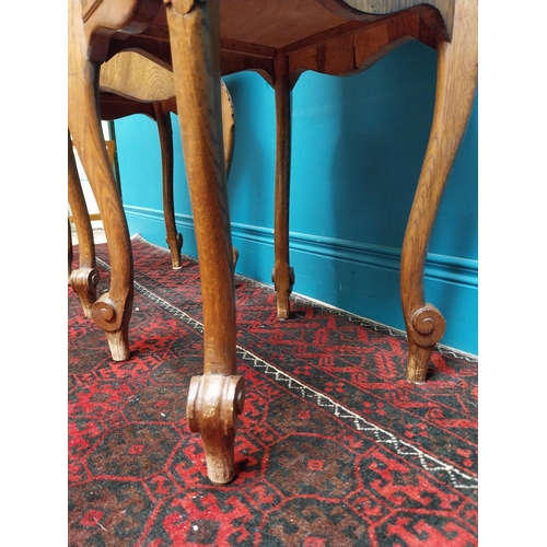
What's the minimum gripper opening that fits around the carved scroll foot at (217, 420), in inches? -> 1.7
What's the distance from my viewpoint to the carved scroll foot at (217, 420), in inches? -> 21.8
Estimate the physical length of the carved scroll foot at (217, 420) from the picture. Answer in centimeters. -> 9.5
